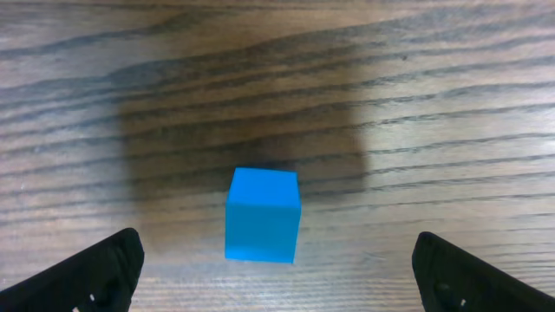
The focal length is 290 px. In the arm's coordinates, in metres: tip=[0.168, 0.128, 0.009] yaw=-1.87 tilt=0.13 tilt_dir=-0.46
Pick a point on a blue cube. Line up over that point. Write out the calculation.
Blue cube: at (263, 216)
Spot straight below the gripper: (277, 245)
Error right in the image ≈ -0.006 m
Error up in the image ≈ 0.012 m
Image right, in the arm's axes = (cos(yaw), sin(yaw)) = (cos(-1.87), sin(-1.87)) = (-0.295, -0.956)
Image up, in the arm's axes = (-sin(yaw), cos(yaw)) = (0.956, -0.295)
Move = error right × image right + error up × image up = -0.006 × (-0.295, -0.956) + 0.012 × (0.956, -0.295) = (0.013, 0.002) m
New position = tip + move = (0.168, 0.128) + (0.013, 0.002) = (0.181, 0.130) m
Distance to move = √(0.013² + 0.002²) = 0.013 m
Lined up before moving (within 0.02 m)? 0.013 < 0.02, so yes
